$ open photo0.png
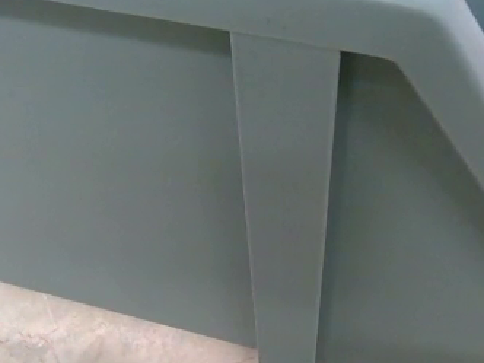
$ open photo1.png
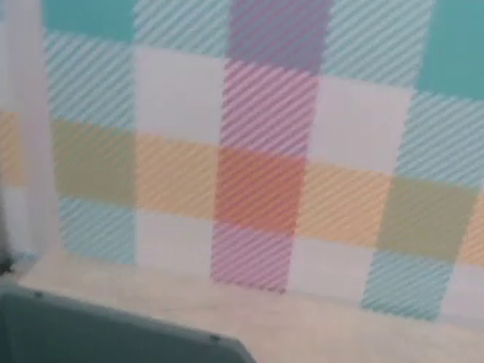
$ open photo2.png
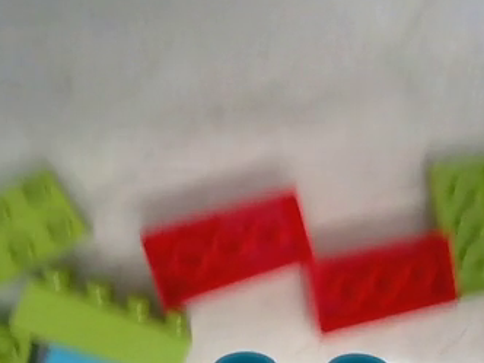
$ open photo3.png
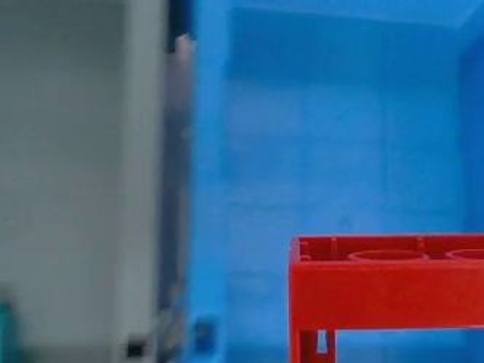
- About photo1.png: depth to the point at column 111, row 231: 0.651 m
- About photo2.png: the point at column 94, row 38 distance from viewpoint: 0.245 m
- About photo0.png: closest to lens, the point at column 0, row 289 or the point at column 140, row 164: the point at column 140, row 164
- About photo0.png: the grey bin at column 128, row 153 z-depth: 0.109 m
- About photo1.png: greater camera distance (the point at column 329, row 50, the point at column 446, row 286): the point at column 446, row 286
